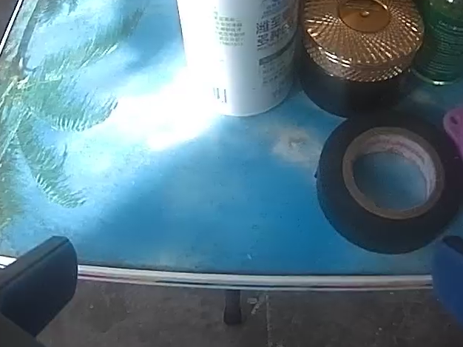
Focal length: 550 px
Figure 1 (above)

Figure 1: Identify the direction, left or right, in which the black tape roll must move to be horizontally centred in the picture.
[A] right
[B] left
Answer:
[B]
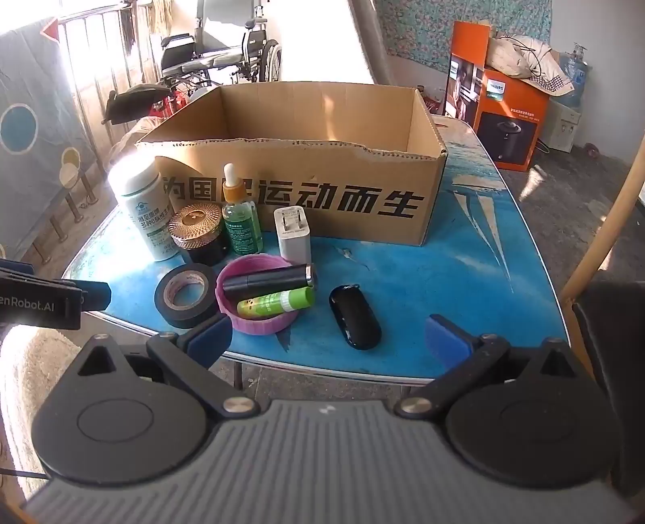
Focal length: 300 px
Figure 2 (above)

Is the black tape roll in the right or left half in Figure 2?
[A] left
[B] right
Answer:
[A]
